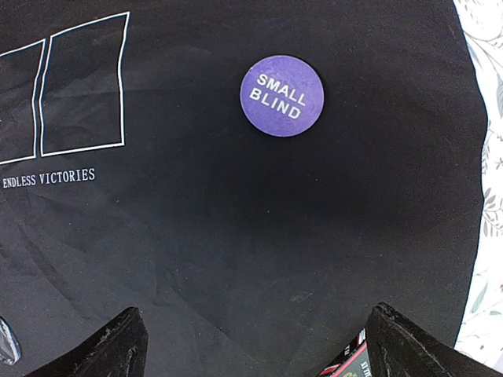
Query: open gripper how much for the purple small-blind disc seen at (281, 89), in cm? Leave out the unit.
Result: 4.6
